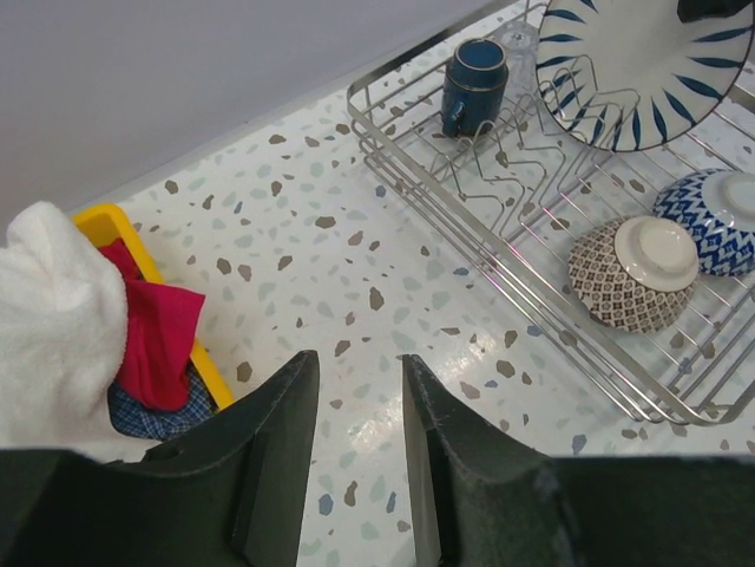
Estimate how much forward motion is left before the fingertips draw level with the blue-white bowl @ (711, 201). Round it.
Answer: 26 centimetres along the approach axis.
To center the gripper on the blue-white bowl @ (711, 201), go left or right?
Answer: Pretty sure it's right.
